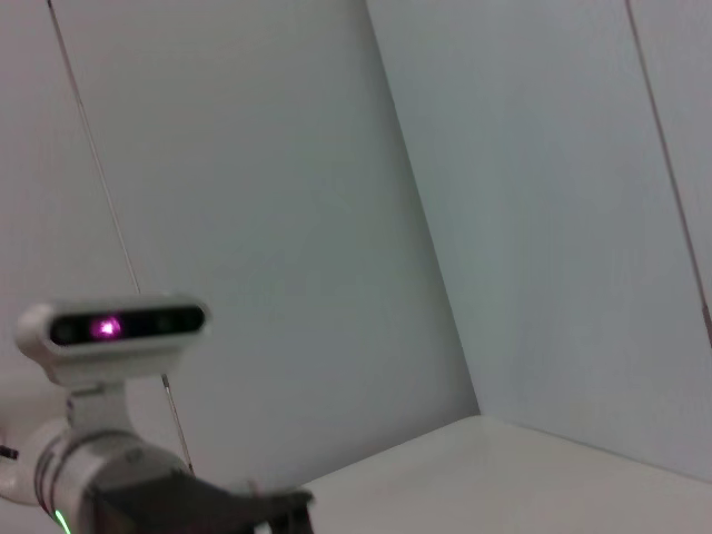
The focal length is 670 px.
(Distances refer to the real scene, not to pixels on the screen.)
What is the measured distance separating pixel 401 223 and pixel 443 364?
194 millimetres

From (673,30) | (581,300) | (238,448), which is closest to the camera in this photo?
(673,30)

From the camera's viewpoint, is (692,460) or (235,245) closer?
(692,460)

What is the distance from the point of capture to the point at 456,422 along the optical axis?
86.2 centimetres

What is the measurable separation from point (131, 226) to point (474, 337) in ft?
1.388

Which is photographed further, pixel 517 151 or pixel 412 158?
pixel 412 158

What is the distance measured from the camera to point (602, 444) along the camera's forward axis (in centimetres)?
64.9

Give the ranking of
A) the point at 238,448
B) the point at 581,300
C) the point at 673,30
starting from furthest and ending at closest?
the point at 238,448, the point at 581,300, the point at 673,30

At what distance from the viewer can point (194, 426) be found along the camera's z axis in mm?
779

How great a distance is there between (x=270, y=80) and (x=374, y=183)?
177 millimetres

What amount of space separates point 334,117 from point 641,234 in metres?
0.428

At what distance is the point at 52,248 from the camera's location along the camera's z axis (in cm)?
73.2

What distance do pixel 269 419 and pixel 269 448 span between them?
34mm

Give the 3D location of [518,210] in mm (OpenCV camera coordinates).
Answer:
(155, -58, 672)

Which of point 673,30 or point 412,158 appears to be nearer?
point 673,30

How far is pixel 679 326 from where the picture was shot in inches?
20.78

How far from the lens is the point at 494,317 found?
77.0cm

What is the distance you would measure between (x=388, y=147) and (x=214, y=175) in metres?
0.225

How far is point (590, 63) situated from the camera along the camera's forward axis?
1.762 ft

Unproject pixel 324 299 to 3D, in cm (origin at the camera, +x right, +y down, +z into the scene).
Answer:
(-4.8, 3.8, 83.2)

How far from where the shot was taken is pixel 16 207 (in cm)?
72.0

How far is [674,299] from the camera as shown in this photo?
52.4cm

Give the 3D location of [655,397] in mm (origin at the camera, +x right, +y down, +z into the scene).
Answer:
(245, 108, 570)
